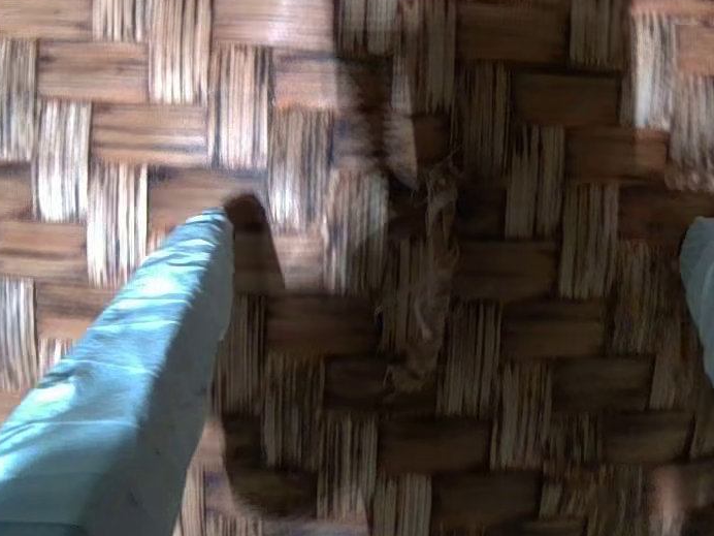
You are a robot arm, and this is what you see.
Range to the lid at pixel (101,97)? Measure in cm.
~14.8 cm
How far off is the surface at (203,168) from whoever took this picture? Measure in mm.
~151 mm
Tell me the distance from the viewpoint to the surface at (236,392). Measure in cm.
~16.1 cm
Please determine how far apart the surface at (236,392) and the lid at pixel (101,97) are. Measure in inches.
~2.9 in
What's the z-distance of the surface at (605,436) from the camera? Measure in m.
~0.162 m
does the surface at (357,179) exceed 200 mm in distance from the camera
No
